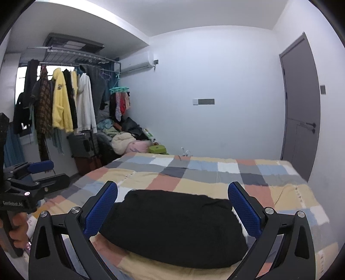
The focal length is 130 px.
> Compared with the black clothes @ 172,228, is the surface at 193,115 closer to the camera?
No
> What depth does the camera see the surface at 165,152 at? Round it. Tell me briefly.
Close to 2.2 m.
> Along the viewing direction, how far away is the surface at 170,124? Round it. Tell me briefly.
About 2.3 m.
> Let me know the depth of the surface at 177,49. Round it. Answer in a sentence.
Its depth is about 1.9 m.
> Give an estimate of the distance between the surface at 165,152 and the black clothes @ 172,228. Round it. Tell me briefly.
Straight line: 1.9 m.
